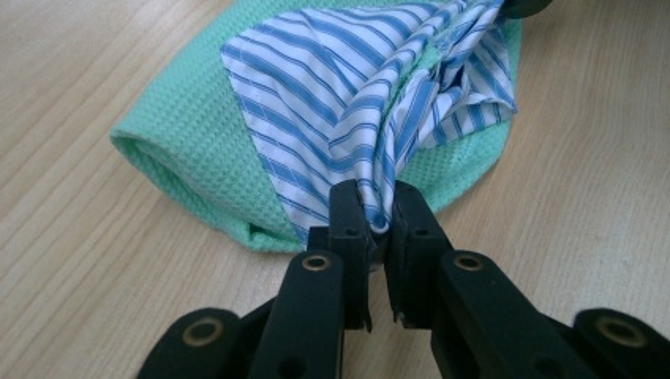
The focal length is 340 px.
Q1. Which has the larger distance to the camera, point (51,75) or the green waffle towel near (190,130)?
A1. point (51,75)

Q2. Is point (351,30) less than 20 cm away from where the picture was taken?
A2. yep

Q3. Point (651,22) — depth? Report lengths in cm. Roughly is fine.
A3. 16 cm

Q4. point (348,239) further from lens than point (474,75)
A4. nope

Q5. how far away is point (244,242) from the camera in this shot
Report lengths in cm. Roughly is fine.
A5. 12 cm

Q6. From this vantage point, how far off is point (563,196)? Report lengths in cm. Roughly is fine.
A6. 13 cm

